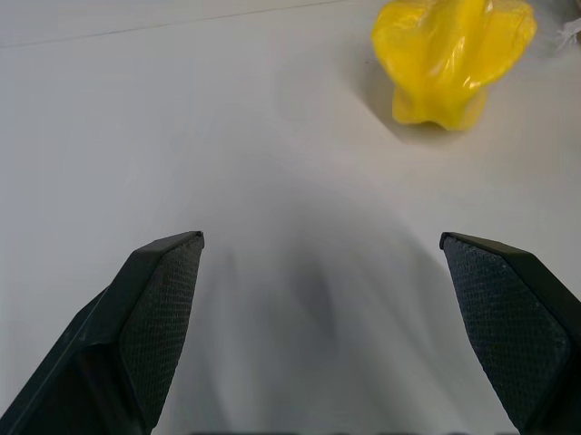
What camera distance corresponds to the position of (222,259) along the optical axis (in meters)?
0.135

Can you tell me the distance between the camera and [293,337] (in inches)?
4.65

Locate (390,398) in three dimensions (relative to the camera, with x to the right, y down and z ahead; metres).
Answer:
(0.030, 0.054, 0.107)

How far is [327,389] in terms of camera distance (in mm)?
109

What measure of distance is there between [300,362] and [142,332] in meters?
0.063

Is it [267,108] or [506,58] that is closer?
[506,58]

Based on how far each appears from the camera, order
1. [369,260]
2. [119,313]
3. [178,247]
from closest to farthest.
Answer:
1. [119,313]
2. [178,247]
3. [369,260]

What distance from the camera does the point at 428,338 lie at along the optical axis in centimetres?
11.6

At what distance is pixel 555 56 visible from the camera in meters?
0.205

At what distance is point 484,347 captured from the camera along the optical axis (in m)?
0.081

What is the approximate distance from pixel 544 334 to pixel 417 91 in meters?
0.115

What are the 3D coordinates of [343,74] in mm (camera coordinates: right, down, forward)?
(30, -81, 202)

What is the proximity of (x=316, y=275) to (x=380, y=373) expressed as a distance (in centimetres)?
3.9

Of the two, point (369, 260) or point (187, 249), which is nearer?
point (187, 249)

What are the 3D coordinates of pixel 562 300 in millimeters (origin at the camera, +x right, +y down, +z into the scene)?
(49, 15, 63)

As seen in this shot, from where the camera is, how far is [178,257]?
0.278 ft

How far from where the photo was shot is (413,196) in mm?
150

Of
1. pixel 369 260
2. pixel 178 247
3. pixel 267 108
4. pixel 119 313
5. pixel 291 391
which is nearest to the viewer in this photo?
pixel 119 313

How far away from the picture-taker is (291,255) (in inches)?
5.32

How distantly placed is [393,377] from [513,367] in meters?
0.046

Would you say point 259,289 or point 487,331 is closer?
point 487,331

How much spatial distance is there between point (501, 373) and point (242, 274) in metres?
0.085

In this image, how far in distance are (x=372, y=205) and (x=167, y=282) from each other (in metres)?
0.095
